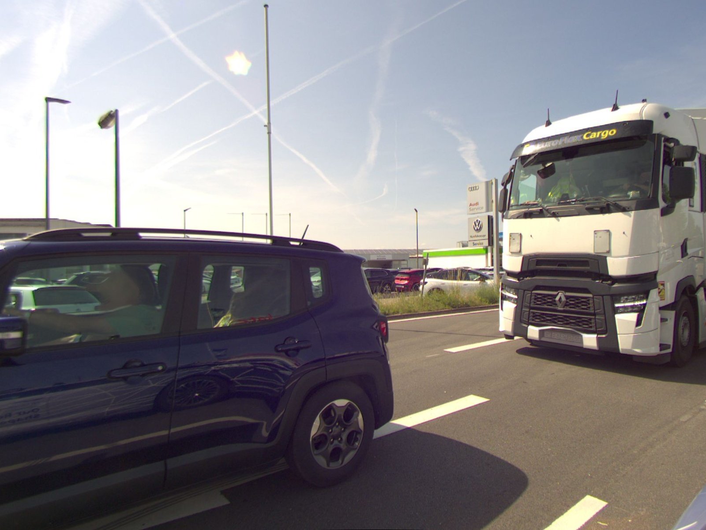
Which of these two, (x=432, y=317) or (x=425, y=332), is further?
(x=432, y=317)

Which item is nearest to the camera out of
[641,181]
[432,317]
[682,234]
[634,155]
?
[682,234]

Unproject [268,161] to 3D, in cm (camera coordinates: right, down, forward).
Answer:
(-210, -250, 1109)

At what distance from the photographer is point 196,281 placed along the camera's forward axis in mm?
2530

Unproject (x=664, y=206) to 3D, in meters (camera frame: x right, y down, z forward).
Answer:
(4.09, -0.74, 5.54)

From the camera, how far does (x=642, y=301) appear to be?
5583mm

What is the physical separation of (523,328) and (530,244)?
51.0 inches

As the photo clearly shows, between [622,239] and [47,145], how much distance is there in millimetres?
19151

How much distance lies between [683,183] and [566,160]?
174cm

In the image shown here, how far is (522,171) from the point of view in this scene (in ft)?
24.3

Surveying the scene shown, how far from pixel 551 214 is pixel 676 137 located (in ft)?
6.07

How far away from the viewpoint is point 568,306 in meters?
6.28

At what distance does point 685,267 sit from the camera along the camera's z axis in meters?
6.01

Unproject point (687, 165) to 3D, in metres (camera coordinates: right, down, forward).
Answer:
(4.37, -1.25, 5.48)

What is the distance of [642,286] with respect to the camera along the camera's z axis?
18.3 feet

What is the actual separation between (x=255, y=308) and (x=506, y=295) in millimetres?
4831

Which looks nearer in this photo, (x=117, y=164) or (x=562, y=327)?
(x=562, y=327)

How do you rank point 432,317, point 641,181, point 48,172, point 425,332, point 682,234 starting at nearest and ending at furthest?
point 682,234 → point 641,181 → point 425,332 → point 432,317 → point 48,172

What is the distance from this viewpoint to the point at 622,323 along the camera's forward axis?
18.8 ft

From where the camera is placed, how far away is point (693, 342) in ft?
20.6

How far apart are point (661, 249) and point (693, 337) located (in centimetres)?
182

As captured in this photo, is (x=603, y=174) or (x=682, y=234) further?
(x=603, y=174)

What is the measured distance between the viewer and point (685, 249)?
604cm
